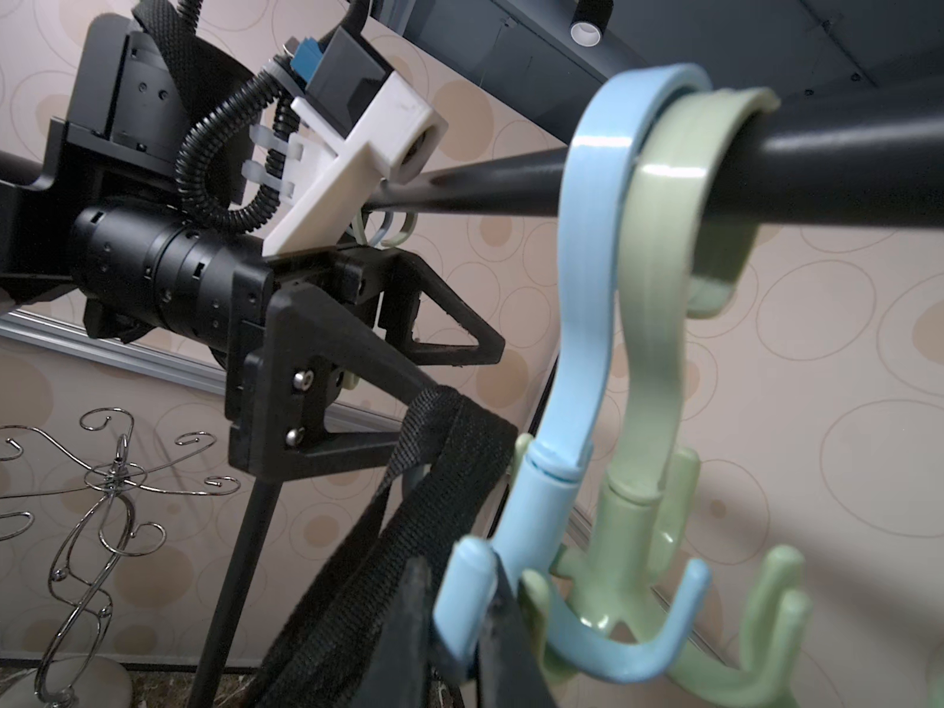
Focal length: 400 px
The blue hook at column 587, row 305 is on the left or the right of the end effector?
right
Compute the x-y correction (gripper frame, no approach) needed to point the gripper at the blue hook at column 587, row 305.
right 24 millimeters; up 62 millimeters
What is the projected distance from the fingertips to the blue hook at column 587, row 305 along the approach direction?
6 millimeters
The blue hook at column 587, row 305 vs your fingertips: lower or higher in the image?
higher
